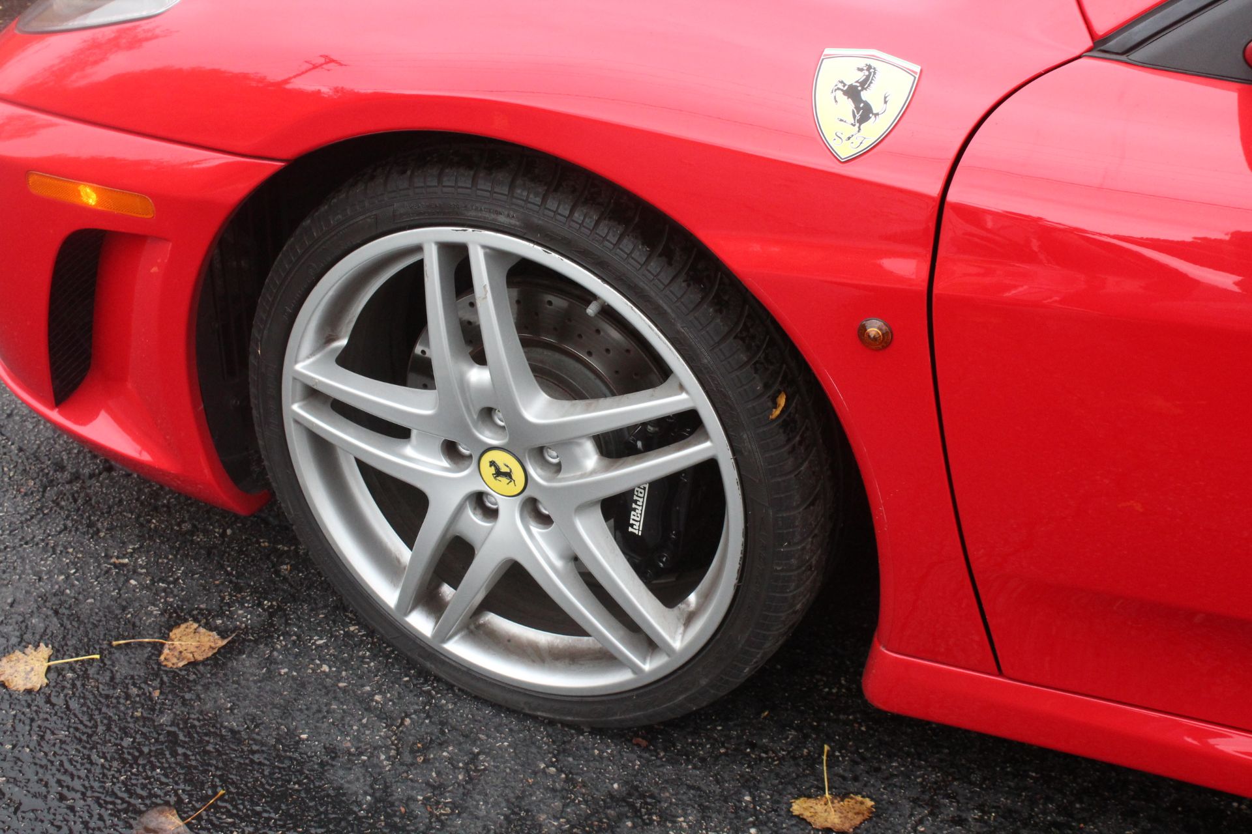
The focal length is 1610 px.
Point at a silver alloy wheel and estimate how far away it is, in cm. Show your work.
Location: (467, 487)
Edges: (325, 277), (673, 670)
Span in pixels = sqrt((673 - 325)**2 + (670 - 277)**2) = 525 px
Physical span ~ 53.2 cm
Depth = focal length * physical span / span in pixels = 1610 * 53.2 / 525 = 163.1 cm
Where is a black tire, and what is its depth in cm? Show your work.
Location: (692, 329)
Edges: (357, 179), (813, 594)
Span in pixels = sqrt((813 - 357)**2 + (594 - 179)**2) = 617 px
Physical span ~ 57.2 cm
Depth = focal length * physical span / span in pixels = 1610 * 57.2 / 617 = 149.3 cm
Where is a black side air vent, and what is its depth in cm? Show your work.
Location: (73, 310)
Edges: (59, 404), (81, 229)
Span in pixels = sqrt((81 - 59)**2 + (404 - 229)**2) = 176 px
Physical span ~ 18.6 cm
Depth = focal length * physical span / span in pixels = 1610 * 18.6 / 176 = 170.1 cm
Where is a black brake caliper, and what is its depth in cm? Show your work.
Location: (656, 507)
Edges: (647, 580), (668, 417)
Span in pixels = sqrt((668 - 647)**2 + (580 - 417)**2) = 164 px
Physical span ~ 17.1 cm
Depth = focal length * physical span / span in pixels = 1610 * 17.1 / 164 = 167.9 cm
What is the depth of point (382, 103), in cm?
146.0
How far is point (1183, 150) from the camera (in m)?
1.277
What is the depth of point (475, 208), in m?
1.490
